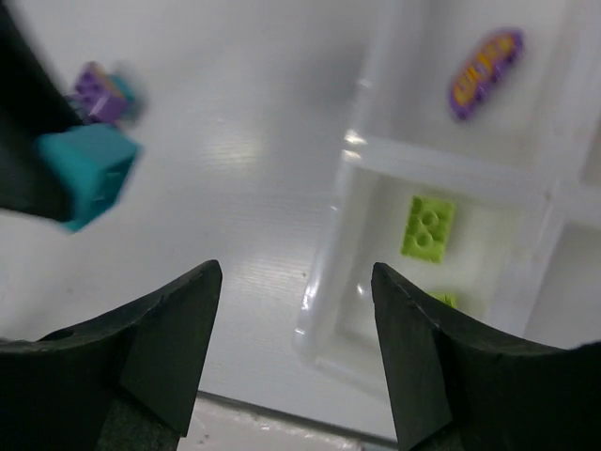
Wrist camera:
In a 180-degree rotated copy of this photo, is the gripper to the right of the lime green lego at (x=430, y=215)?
yes
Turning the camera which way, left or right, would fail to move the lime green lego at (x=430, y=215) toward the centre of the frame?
left
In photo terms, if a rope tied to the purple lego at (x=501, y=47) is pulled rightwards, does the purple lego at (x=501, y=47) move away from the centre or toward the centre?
away from the centre
